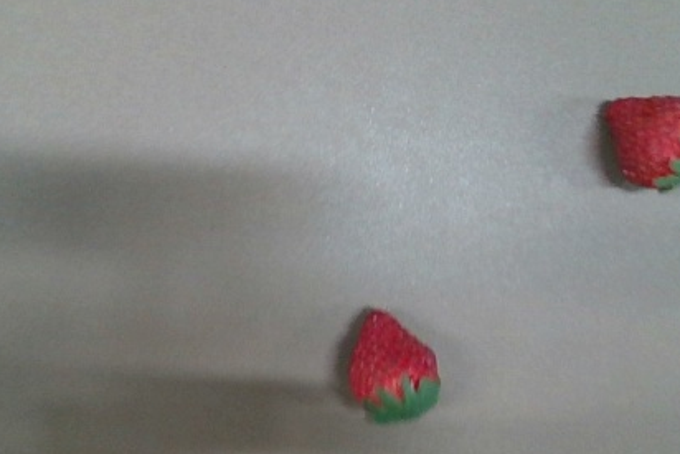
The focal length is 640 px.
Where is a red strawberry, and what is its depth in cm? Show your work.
Position in the image: (665, 136)
Opposite edges: (662, 96), (667, 188)
Size in the image = √((667 - 662)² + (188 - 96)²) = 92 px
True size ≈ 3.0 cm
Depth = focal length × true size / size in the image = 640 × 3.0 / 92 = 20.9 cm
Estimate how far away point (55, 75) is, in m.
0.214
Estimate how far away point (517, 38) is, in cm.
22.0
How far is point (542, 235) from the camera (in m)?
0.230
